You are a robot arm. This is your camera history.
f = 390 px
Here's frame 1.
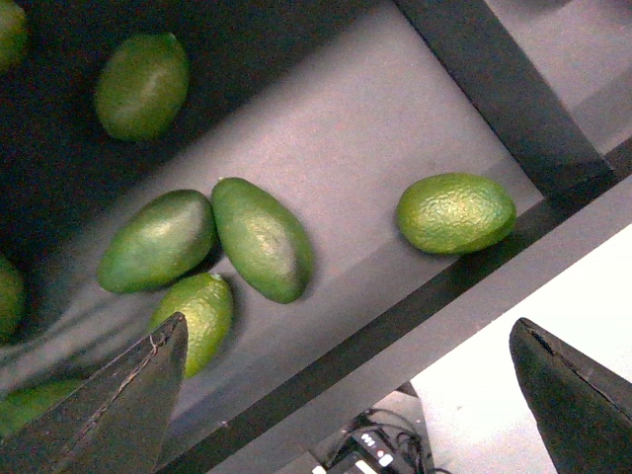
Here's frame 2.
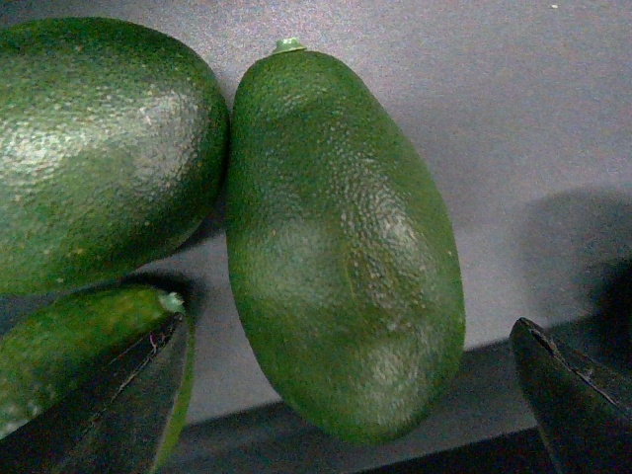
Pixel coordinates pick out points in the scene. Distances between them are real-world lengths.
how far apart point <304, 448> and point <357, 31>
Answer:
5.7 inches
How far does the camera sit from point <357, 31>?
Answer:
4.4 inches
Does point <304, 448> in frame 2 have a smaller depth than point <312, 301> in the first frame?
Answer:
yes
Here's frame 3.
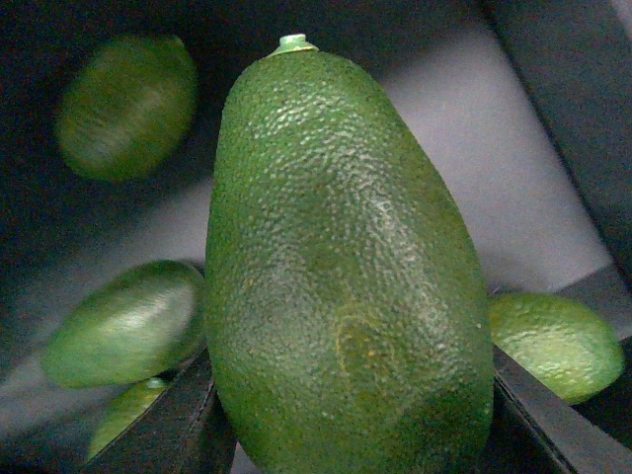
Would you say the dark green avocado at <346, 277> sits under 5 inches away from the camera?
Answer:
yes
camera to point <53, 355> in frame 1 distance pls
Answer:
11.8 inches
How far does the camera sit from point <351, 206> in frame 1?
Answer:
12.0 inches
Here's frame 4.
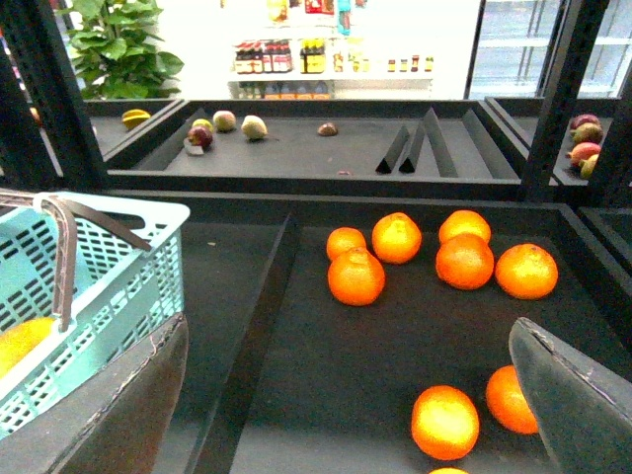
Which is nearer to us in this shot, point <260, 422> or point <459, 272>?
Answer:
point <260, 422>
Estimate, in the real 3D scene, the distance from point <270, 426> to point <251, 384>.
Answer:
2.4 inches
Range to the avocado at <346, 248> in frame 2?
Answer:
2.9 inches
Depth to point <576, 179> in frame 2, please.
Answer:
5.0 inches
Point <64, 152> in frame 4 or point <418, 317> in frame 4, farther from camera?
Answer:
point <64, 152> in frame 4
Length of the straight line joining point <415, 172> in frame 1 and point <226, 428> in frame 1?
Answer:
9.5 inches
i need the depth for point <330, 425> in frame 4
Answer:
20.1 inches
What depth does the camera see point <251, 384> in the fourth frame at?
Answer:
21.4 inches
